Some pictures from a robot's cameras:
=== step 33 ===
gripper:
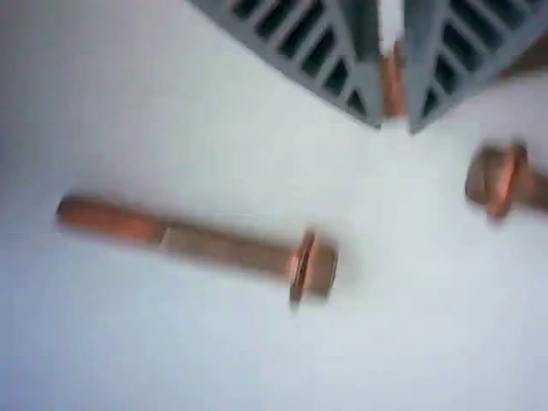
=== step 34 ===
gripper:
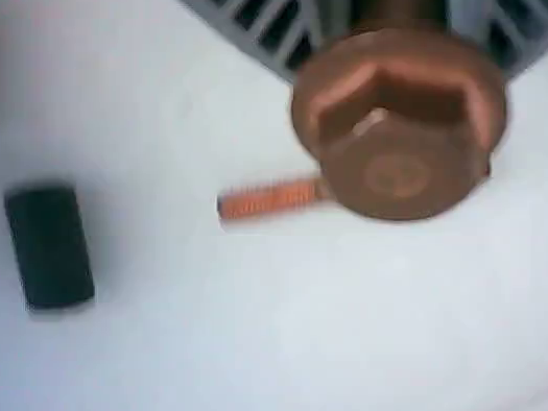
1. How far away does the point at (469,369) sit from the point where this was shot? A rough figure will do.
10 inches
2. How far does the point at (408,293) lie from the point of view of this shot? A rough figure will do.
11 inches
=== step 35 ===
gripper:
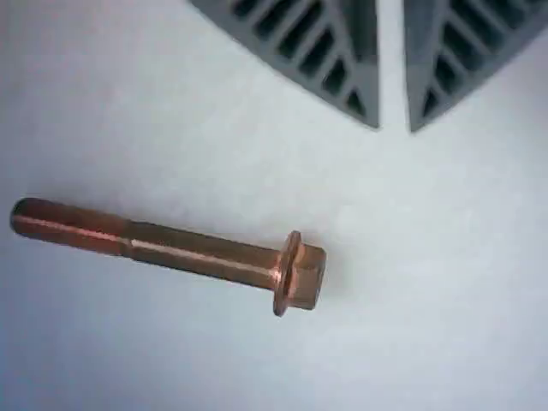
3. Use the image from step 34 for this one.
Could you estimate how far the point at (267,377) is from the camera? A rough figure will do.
11 inches
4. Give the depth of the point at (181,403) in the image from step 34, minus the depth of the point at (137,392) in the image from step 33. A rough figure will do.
4 inches
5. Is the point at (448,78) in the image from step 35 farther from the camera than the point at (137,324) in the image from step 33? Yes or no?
No
